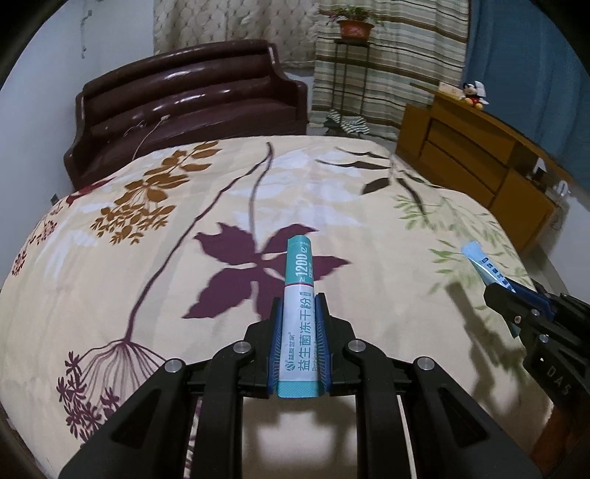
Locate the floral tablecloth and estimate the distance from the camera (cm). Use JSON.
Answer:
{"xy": [184, 280], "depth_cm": 16.4}

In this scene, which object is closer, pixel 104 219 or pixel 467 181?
pixel 104 219

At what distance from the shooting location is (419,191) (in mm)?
275

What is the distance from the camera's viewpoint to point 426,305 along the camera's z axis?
156mm

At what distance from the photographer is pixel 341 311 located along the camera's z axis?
0.15 meters

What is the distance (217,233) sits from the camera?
0.656ft

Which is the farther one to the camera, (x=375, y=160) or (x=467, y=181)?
(x=467, y=181)

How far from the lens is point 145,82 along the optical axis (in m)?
1.15

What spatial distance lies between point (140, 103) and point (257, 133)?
1.09 metres

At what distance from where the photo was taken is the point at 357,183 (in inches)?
10.86

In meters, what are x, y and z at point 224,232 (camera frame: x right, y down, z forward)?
(-0.068, -0.014, 0.201)

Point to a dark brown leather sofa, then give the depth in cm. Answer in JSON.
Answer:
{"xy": [192, 107], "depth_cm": 143.6}

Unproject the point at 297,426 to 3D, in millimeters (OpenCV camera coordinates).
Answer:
(-1, 103, 101)

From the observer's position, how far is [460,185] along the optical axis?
1.15 m

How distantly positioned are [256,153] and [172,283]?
269 millimetres

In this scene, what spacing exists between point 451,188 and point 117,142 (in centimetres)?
240.9

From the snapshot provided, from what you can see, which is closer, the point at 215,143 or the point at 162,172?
the point at 162,172

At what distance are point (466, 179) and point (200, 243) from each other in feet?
4.96

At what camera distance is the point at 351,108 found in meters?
1.76
